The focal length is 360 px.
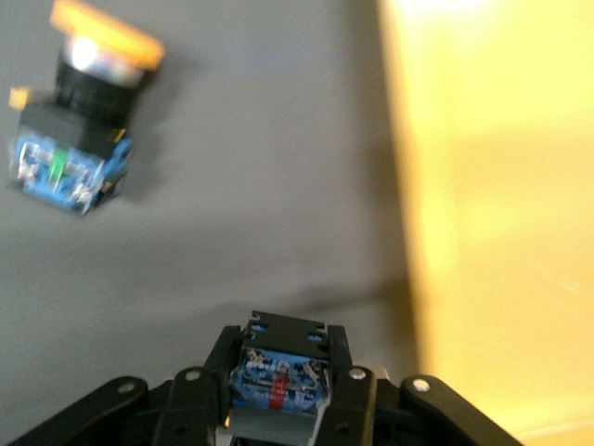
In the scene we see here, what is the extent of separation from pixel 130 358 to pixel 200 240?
8.3 centimetres

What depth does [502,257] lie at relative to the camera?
0.655 ft

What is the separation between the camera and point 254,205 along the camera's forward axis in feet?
0.605

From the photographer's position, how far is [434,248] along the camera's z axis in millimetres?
195

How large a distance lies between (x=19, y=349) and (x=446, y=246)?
9.56 inches

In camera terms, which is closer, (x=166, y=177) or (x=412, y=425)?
(x=412, y=425)

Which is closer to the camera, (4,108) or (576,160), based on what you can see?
(4,108)

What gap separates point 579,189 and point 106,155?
0.237 meters

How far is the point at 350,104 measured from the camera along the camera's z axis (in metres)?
0.171

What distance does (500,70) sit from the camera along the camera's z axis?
0.171 metres

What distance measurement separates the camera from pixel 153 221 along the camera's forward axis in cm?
18.4

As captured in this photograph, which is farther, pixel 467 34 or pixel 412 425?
pixel 467 34

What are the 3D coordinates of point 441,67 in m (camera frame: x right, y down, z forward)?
(0.067, -0.074, 0.168)

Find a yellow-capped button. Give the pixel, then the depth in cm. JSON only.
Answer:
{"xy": [278, 372], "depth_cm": 13.3}

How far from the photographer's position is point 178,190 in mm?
180

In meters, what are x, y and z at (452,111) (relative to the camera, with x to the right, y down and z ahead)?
(0.074, -0.055, 0.174)

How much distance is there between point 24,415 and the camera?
21.0 centimetres

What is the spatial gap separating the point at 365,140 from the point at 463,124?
4.9 centimetres
